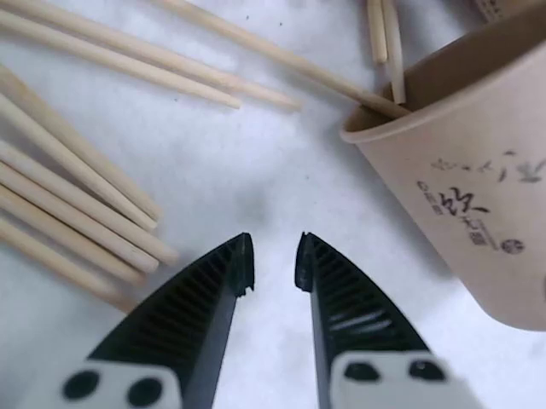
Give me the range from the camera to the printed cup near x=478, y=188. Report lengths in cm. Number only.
10.8
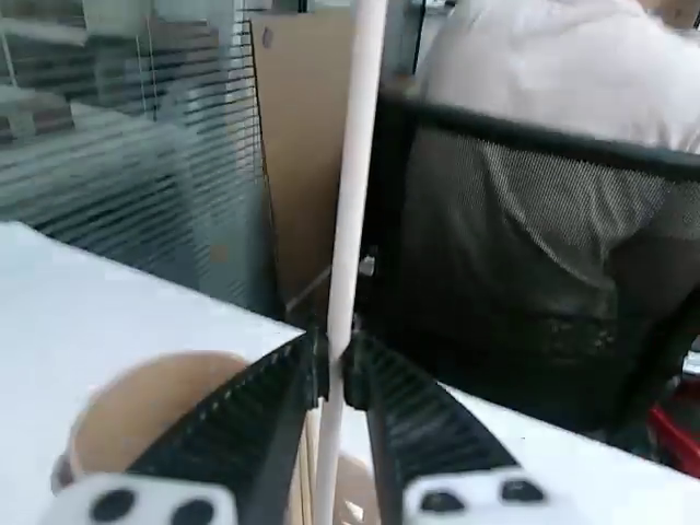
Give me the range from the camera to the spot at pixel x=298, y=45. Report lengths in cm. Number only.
107.0
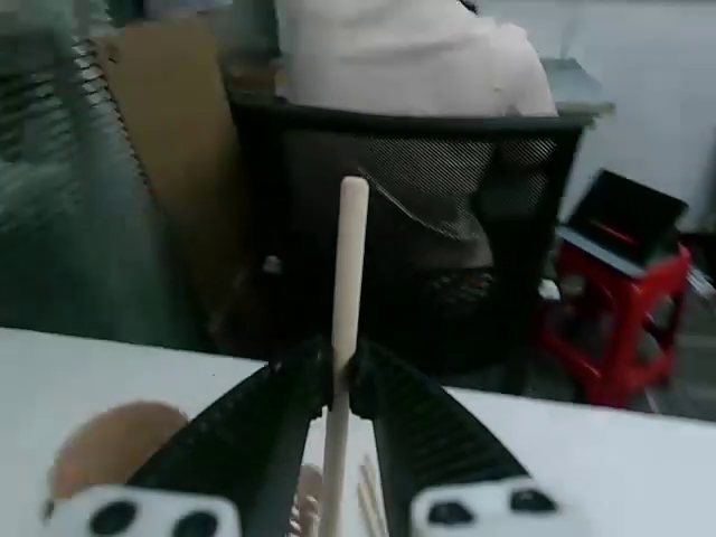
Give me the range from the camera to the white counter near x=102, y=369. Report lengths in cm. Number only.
58.3
